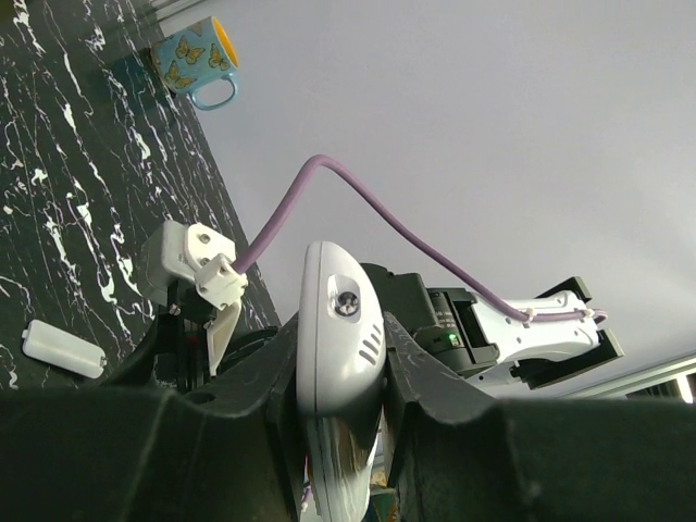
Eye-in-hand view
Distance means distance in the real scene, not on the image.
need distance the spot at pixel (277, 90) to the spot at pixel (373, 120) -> About 19.8 centimeters
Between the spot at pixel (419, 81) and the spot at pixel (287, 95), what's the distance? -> About 25.8 centimeters
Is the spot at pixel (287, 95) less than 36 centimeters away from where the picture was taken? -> No
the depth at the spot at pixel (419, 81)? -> About 81.5 centimeters
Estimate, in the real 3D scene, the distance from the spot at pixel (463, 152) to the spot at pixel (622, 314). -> About 46.1 centimeters
